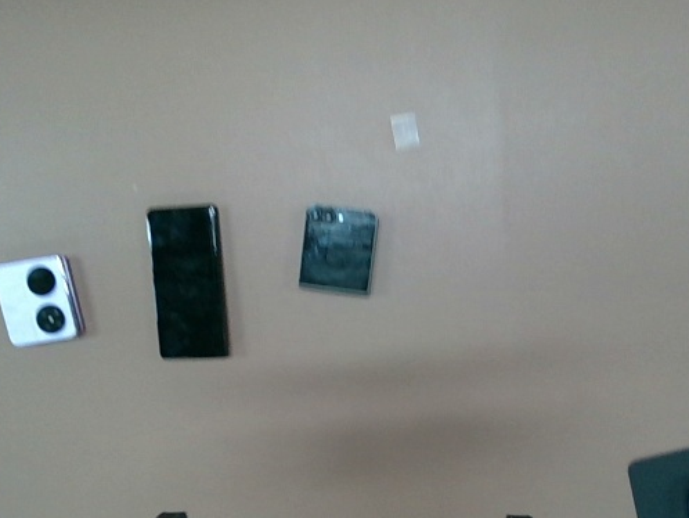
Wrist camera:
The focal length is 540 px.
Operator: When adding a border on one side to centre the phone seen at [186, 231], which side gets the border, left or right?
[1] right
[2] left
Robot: [2] left
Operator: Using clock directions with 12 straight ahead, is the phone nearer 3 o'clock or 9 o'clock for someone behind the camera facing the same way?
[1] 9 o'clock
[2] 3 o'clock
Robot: [1] 9 o'clock
